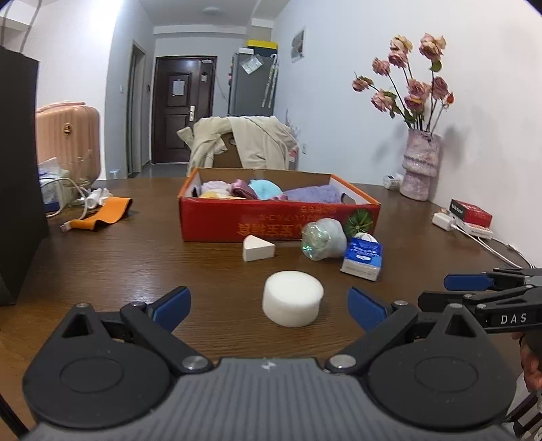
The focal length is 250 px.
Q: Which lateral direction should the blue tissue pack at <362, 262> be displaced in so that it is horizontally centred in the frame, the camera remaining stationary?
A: Left.
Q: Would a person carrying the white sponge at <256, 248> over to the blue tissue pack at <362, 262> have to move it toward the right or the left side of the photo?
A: Right.
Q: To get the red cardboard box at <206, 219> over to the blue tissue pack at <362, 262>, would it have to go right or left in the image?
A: Right.
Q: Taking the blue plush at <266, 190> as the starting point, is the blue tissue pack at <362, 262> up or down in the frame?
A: Down.
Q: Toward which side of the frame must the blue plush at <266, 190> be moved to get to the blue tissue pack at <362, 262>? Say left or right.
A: Right.
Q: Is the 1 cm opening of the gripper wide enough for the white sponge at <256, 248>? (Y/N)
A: N.
